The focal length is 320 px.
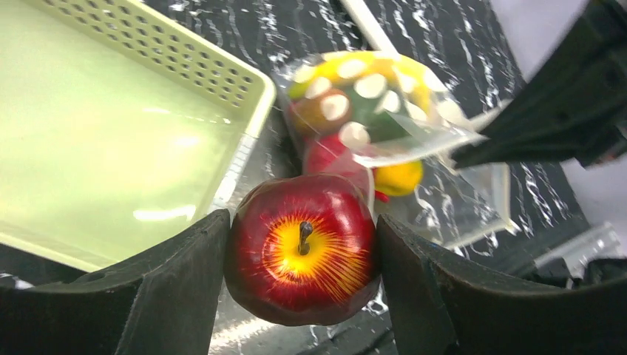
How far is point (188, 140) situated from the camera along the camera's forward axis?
339mm

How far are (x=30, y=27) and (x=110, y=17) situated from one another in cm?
8.5

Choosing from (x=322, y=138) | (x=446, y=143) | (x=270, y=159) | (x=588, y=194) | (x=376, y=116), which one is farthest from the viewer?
(x=588, y=194)

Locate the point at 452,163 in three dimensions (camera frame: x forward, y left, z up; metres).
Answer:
(0.249, -0.114, 0.014)

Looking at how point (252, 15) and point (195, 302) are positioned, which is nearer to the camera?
point (195, 302)

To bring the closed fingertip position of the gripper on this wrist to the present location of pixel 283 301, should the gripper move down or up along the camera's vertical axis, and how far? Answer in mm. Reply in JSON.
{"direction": "down", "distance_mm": 28}

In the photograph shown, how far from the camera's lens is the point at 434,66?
54.0 cm

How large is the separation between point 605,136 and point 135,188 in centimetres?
37.0

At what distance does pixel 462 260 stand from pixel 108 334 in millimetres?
88

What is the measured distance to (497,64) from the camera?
622 millimetres

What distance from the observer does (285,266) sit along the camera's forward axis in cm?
12.2

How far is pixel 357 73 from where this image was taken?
31.8 cm

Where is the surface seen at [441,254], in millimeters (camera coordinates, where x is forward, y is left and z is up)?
(95, -40, -22)

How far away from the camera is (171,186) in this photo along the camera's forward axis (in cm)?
32.0

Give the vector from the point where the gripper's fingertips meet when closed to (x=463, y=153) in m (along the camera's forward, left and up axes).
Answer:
(0.089, -0.119, 0.038)

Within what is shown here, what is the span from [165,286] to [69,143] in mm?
286

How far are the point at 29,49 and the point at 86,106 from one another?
72mm

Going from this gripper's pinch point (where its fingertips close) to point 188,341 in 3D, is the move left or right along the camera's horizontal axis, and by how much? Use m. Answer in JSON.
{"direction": "left", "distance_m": 0.035}

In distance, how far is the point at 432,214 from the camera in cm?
45.3

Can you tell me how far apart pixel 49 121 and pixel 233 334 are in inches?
10.38

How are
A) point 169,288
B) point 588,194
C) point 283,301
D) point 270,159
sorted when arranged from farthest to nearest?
point 588,194 > point 270,159 > point 283,301 > point 169,288

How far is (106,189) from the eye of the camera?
29.6 centimetres

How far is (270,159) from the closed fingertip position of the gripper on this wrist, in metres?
0.232

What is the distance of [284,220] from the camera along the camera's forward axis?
12.6cm

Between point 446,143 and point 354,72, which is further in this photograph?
point 354,72

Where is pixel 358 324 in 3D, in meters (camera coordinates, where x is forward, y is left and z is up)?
(0.367, -0.058, -0.166)

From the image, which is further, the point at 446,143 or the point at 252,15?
the point at 252,15
